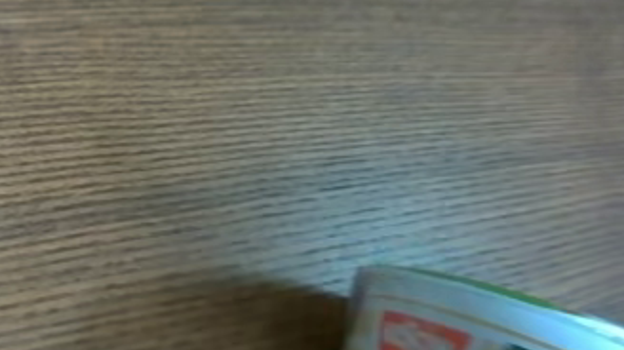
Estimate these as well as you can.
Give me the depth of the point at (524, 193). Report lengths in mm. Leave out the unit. 222
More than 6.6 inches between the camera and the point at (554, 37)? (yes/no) yes
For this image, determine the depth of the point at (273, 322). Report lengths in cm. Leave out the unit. 16.4
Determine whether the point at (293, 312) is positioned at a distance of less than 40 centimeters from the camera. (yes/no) yes
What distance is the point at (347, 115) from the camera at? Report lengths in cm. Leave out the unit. 18.9
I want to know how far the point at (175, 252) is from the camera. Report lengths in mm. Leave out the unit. 153
